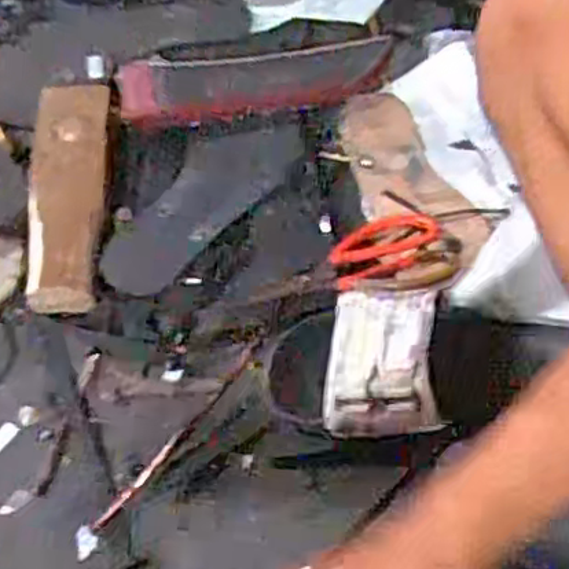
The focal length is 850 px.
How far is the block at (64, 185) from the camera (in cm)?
71.7
